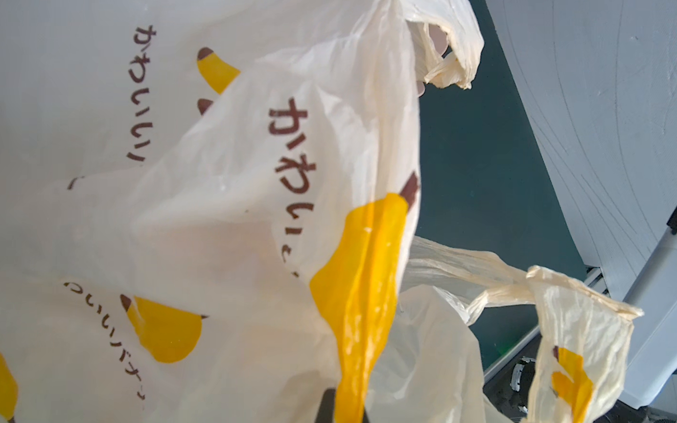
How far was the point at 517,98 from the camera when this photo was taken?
0.580 metres

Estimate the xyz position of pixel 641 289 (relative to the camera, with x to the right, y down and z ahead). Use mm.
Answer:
(254, 62, 264)

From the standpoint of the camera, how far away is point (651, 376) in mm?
267

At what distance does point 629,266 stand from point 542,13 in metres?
0.435

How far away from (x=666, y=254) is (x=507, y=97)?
38.7 cm

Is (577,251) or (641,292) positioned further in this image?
(577,251)

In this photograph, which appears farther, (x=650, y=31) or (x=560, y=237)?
(x=560, y=237)

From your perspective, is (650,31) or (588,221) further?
(588,221)

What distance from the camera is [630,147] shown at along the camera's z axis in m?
0.512

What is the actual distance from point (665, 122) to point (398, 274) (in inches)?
24.35

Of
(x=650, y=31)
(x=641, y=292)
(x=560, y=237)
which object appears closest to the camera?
(x=641, y=292)

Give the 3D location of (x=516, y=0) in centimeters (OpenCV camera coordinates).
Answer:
(31.4, -34.7, 58.8)

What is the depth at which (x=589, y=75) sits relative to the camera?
53.2 centimetres

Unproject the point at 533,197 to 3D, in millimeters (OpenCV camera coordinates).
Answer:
(331, -21, 546)

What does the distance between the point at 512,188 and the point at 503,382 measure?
277 millimetres

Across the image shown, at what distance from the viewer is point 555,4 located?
0.546 m

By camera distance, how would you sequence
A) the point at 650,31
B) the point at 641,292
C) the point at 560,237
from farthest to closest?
the point at 560,237, the point at 650,31, the point at 641,292

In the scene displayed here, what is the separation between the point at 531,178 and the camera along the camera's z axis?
21.77 inches

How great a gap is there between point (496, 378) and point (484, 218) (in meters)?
0.208

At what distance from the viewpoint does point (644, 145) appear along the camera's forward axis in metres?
0.496

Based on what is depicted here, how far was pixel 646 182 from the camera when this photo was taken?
505 millimetres

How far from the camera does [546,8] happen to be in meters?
0.556

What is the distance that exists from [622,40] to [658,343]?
1.444 feet
